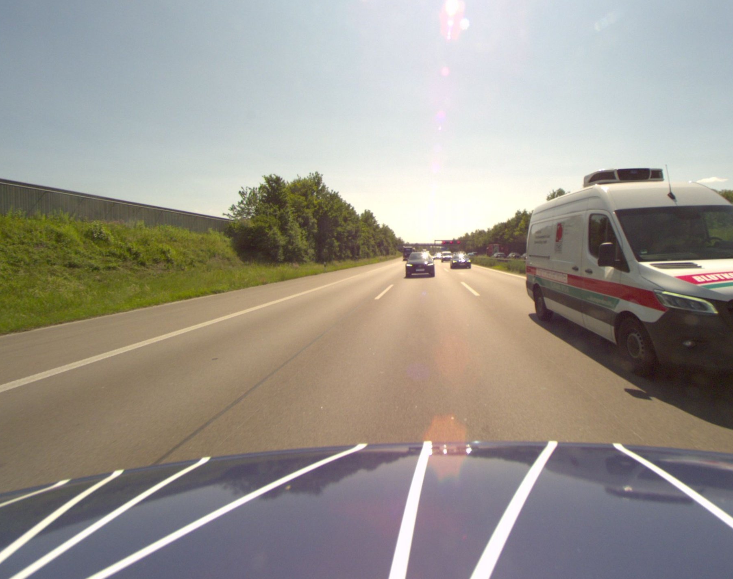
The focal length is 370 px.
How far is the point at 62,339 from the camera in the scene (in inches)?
397

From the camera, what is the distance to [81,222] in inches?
888

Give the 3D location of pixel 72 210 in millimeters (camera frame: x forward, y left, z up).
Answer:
(22332, 15164, 4349)

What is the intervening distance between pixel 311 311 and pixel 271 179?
35068mm

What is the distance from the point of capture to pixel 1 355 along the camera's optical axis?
8.72 meters

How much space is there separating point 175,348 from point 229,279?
17330 mm

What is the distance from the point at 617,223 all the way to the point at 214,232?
3310 centimetres

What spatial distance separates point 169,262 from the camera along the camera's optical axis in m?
24.6

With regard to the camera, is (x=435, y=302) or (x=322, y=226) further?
(x=322, y=226)

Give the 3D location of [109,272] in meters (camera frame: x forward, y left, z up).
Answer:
(20.17, 11.98, 0.98)

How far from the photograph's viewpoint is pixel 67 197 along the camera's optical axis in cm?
2198

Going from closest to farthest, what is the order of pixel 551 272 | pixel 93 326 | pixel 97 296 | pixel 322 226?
1. pixel 551 272
2. pixel 93 326
3. pixel 97 296
4. pixel 322 226

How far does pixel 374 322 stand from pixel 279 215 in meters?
32.4

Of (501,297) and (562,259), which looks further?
(501,297)

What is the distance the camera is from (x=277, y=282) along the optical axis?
87.0 feet

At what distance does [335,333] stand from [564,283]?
4768 mm

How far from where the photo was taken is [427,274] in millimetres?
27066

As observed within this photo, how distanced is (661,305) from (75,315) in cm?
1521

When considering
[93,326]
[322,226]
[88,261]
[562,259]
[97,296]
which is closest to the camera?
[562,259]

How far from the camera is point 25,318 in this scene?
40.5ft

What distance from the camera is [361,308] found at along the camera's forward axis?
11693mm

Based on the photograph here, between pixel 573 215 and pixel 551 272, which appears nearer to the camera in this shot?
pixel 551 272

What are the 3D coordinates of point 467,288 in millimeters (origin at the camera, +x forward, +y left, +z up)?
(15946, -4610, 43)
